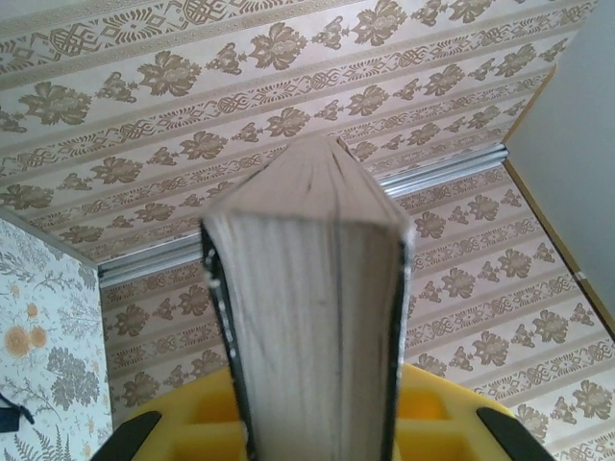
depth of the point at x=4, y=197
Use a full sentence.
=> The point at x=4, y=197 has a depth from the camera of 0.54 m.
depth of the point at x=48, y=284
Use a full sentence.
=> The point at x=48, y=284 has a depth from the camera of 0.57 m.
depth of the point at x=39, y=239
Use a full sentence.
=> The point at x=39, y=239 has a depth from the camera of 0.61 m.
depth of the point at x=189, y=114
Use a full sentence.
=> The point at x=189, y=114 has a depth from the camera of 0.51 m.
depth of the point at x=591, y=120
Use a full sentence.
=> The point at x=591, y=120 has a depth from the camera of 0.66 m.
depth of the point at x=273, y=83
Use a full sentence.
=> The point at x=273, y=83 has a depth from the camera of 0.51 m.
Guess how far the point at x=135, y=345 is from the lens. Use a full sentence.
=> The camera sees the point at x=135, y=345 at a depth of 0.76 m.
